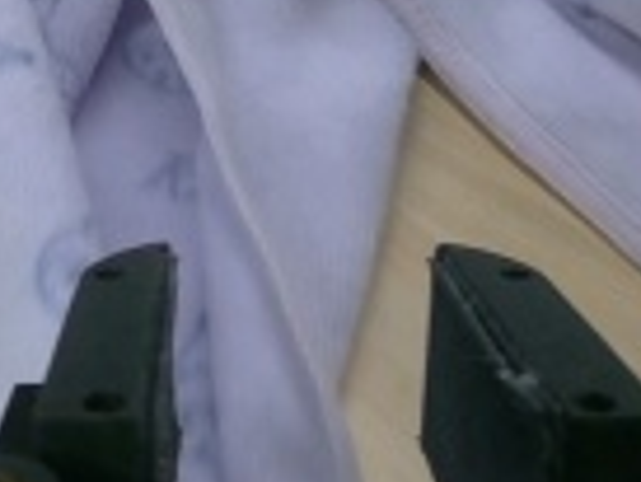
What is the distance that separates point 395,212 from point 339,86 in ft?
0.087

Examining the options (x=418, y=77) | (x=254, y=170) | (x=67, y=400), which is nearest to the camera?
(x=67, y=400)

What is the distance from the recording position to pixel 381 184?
0.596ft

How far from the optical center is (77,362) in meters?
0.080

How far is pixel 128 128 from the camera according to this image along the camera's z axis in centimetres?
19.4

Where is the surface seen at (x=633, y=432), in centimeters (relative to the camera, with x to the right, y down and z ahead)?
(2.2, 1.4, 7.5)

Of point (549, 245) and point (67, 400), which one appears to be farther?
point (549, 245)

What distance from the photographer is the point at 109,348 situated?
8.2cm

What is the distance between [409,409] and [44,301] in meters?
0.061

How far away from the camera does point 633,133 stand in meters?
0.191

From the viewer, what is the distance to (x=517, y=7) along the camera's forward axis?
209 millimetres

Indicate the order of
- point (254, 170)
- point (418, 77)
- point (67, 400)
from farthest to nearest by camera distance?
1. point (418, 77)
2. point (254, 170)
3. point (67, 400)

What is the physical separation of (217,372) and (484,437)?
77 millimetres

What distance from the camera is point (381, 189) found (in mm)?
181

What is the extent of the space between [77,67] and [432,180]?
70 millimetres

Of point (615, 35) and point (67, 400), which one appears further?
point (615, 35)

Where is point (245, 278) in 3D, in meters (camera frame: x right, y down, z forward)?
(-0.012, 0.006, 0.161)

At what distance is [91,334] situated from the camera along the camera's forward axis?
84mm

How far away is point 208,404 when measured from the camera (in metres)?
0.160

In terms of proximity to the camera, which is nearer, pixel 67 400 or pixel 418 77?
pixel 67 400

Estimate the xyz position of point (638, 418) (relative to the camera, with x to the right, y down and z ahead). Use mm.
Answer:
(22, 13, 74)

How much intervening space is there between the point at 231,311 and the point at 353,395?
0.024 m

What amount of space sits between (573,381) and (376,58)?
0.126m
